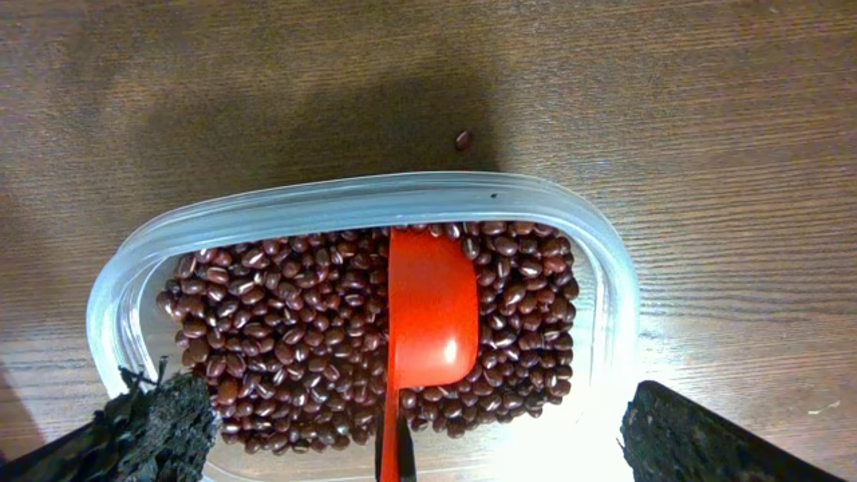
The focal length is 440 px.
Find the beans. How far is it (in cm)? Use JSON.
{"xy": [268, 334], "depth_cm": 15.2}
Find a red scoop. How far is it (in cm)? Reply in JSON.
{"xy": [431, 322], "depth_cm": 13.4}
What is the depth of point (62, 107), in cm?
17.1
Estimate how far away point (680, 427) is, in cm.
7.6
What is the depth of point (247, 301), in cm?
14.6
